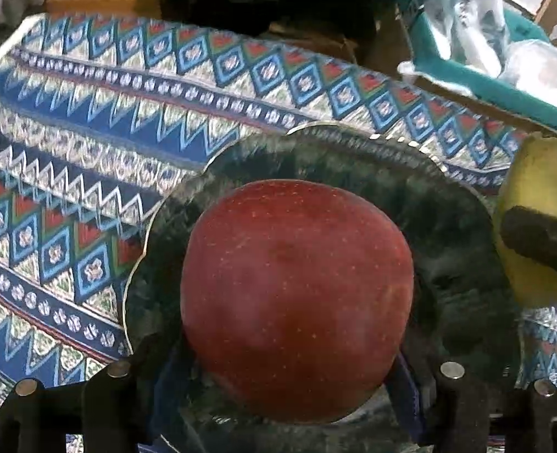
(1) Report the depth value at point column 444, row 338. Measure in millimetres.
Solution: 208
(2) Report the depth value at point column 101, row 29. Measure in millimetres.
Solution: 274
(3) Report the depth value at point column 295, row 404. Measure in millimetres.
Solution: 79
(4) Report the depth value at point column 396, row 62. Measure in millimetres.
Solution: 456
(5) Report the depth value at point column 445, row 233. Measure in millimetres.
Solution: 223
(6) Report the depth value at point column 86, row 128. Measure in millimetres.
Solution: 248
